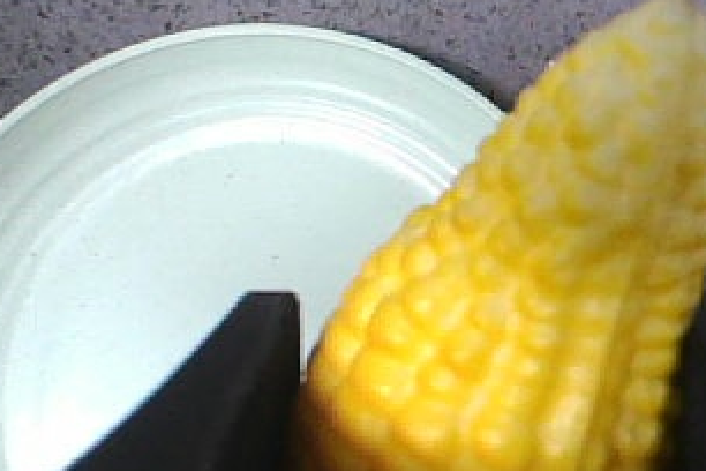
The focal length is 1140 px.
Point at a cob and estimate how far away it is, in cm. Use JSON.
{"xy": [485, 416], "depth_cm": 9.4}
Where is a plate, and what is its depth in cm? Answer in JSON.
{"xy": [213, 162], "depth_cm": 32.8}
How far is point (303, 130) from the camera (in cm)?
33.1
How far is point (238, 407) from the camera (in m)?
0.091
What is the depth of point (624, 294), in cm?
9.9
